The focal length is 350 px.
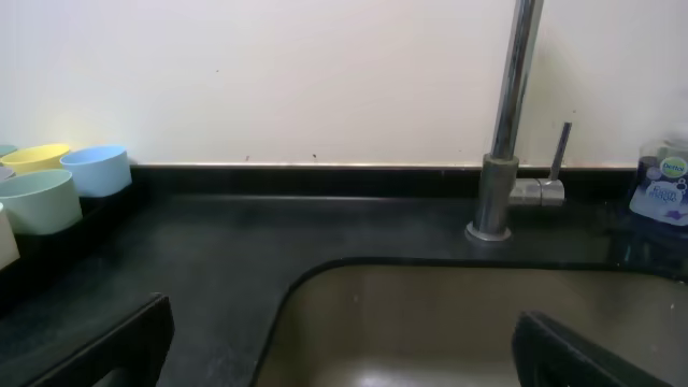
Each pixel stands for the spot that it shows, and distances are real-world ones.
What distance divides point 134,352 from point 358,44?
16.29 inches

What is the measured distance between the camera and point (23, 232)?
0.37 meters

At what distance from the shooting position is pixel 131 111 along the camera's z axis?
19.19 inches

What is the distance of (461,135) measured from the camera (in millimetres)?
465

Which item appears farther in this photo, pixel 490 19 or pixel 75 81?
pixel 75 81

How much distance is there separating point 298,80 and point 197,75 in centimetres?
13.4

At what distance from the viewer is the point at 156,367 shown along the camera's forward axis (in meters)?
0.09

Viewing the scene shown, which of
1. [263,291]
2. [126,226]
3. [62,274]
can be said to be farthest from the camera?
[126,226]

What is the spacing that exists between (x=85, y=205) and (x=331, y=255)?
312 mm

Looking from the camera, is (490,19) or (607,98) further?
(607,98)

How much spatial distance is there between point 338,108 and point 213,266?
9.75 inches

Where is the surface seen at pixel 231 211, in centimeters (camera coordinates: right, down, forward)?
(-15.2, 1.9, 48.1)

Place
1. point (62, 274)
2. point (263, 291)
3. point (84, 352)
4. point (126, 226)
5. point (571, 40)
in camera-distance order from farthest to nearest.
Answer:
point (126, 226) → point (571, 40) → point (62, 274) → point (263, 291) → point (84, 352)

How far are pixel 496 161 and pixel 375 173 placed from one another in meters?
0.16

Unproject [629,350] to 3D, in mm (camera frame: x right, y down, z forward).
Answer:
(301, 162, 367)

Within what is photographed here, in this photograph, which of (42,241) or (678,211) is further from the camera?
(678,211)

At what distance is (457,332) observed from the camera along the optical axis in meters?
0.41

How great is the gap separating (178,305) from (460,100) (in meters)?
0.40

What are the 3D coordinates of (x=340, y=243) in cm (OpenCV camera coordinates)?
(-0.3, 5.4, 40.7)

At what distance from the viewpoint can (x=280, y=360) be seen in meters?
0.30

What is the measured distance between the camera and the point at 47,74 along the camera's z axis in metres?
0.47

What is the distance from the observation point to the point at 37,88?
1.591 ft

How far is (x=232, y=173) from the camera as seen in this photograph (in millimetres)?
503
